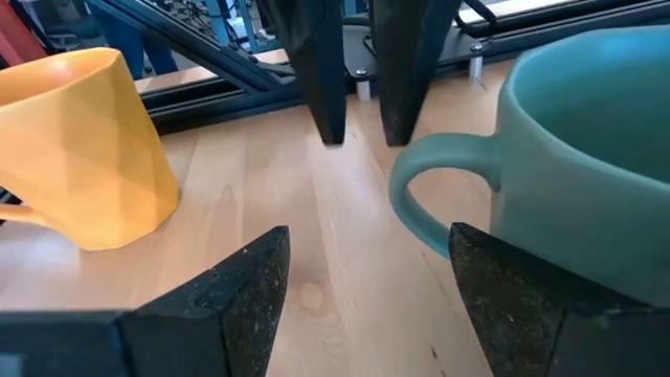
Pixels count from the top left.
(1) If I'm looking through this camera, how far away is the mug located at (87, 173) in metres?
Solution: It's roughly 0.177 meters from the lens.
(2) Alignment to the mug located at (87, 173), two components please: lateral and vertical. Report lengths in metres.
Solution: Slide 0.140 meters left and 0.001 meters up.
